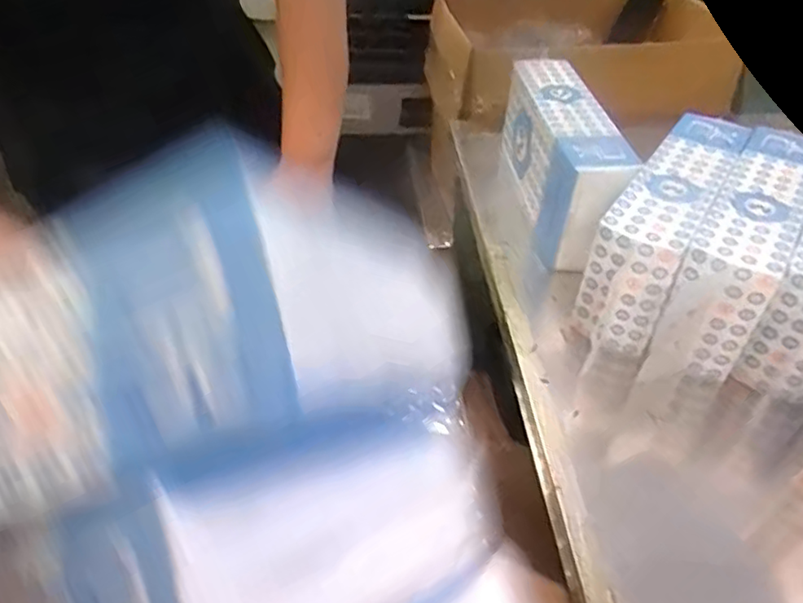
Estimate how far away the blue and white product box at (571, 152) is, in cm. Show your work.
Edges: (514, 63), (583, 270)
Actual size ~ 30.9 cm
Size in the image = sqrt((583 - 514)**2 + (270 - 63)**2) = 218 px
Focal length ~ 610 px
Distance from the camera = focal length * actual size / size in the image = 610 * 30.9 / 218 = 86.5 cm
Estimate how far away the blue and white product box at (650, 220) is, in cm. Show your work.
Edges: (707, 116), (591, 351)
Actual size ~ 32.2 cm
Size in the image = sqrt((707 - 591)**2 + (351 - 116)**2) = 262 px
Distance from the camera = focal length * actual size / size in the image = 610 * 32.2 / 262 = 75.0 cm
